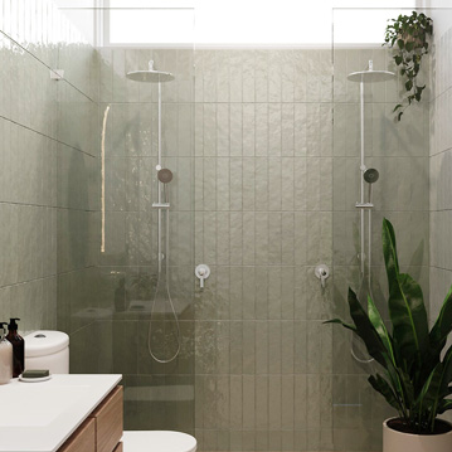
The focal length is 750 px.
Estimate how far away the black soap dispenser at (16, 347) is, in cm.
260.4
